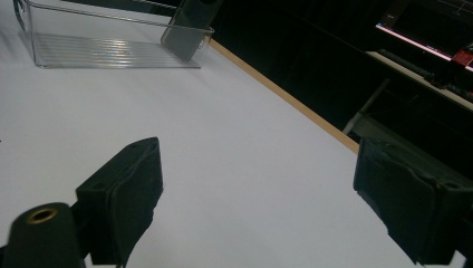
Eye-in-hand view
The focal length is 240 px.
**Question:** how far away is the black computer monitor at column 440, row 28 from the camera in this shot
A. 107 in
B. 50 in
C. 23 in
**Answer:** B.

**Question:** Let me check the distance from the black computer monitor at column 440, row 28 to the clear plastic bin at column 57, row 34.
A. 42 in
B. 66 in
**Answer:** B.

